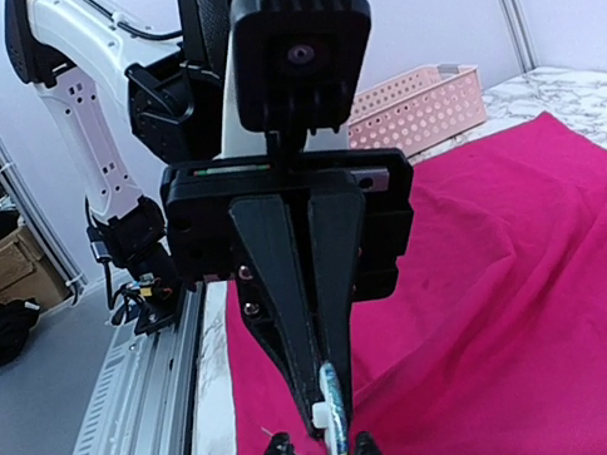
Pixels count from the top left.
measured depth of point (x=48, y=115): 67.4 cm
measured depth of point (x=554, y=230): 30.5 cm
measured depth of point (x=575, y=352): 20.9 cm
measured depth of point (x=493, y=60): 76.2 cm
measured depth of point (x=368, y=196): 17.4 cm
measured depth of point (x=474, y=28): 73.3 cm
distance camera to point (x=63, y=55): 37.6 cm
